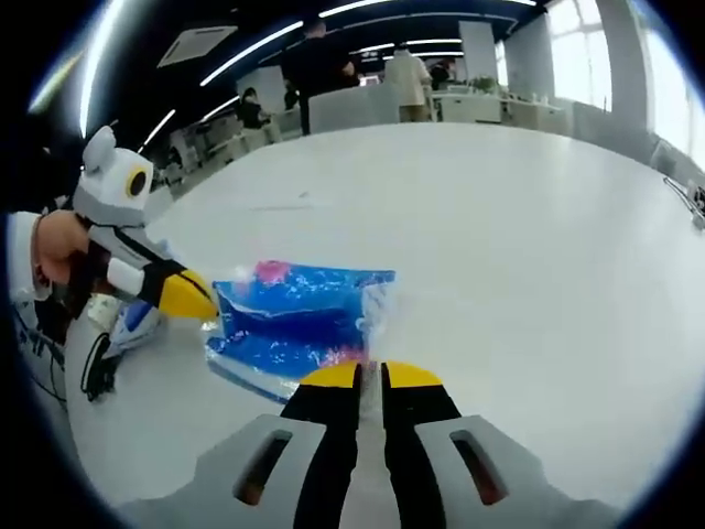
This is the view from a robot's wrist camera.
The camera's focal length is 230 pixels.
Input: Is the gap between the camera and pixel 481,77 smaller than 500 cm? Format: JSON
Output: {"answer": true}
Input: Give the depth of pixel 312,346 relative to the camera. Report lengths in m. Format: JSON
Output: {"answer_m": 0.138}
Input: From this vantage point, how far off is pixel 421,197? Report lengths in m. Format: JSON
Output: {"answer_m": 0.265}
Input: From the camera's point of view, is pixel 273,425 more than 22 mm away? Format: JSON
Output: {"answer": true}
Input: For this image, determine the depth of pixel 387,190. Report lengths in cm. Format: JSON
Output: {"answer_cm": 29.7}
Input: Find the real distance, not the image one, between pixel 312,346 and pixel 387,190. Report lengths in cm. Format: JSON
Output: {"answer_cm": 22.4}
